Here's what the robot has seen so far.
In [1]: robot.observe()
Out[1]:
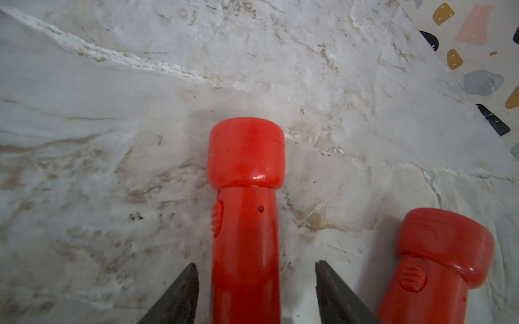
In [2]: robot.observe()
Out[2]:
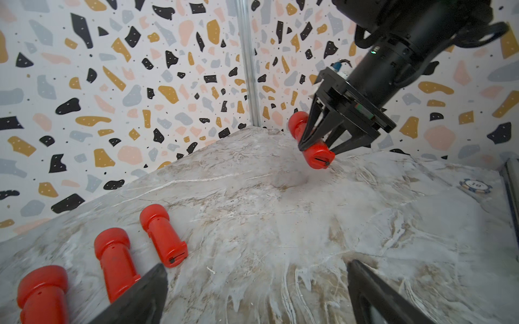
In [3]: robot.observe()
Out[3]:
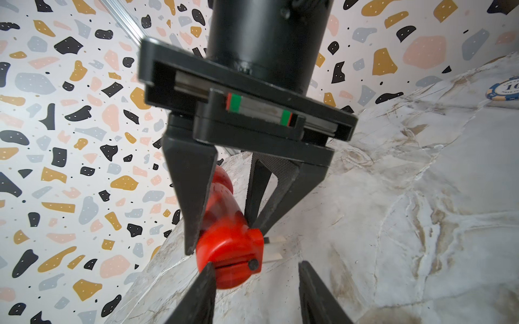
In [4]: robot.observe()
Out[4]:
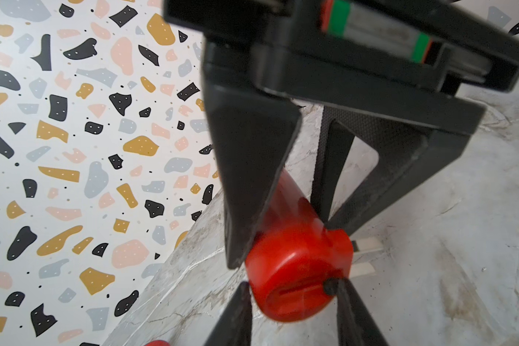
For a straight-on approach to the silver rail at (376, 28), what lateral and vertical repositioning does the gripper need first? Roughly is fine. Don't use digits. Right: seventeen millimetres; up: eighty-seven millimetres.
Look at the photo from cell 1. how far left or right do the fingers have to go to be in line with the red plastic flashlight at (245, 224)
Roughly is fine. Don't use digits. Left: five millimetres.
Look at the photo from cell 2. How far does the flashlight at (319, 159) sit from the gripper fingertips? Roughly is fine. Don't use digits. Two hundred one millimetres.
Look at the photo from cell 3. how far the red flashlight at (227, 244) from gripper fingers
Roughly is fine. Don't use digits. Twenty millimetres.
